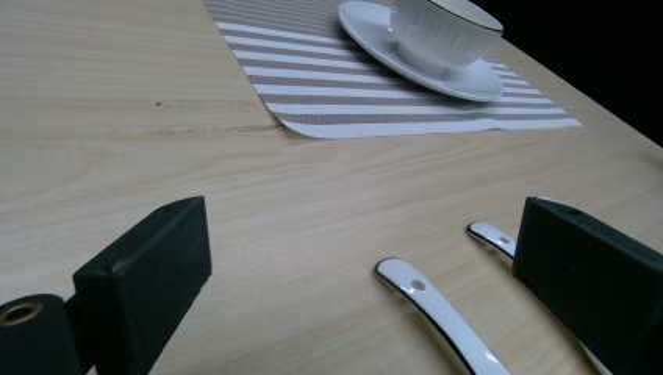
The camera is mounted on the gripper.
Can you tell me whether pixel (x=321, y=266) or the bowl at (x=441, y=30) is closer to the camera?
Pixel (x=321, y=266)
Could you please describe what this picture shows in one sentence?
A gripper's two dark jaws are over a light wooden table with white-handled utensils and a white cup on a saucer, which rests on a striped placemat.
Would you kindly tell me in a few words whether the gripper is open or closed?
It is open.
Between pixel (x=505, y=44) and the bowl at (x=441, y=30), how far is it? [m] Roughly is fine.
0.44 m
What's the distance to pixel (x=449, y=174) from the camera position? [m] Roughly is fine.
0.24 m
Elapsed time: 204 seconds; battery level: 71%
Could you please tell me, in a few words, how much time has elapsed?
204 seconds
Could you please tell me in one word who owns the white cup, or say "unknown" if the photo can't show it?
Unknown
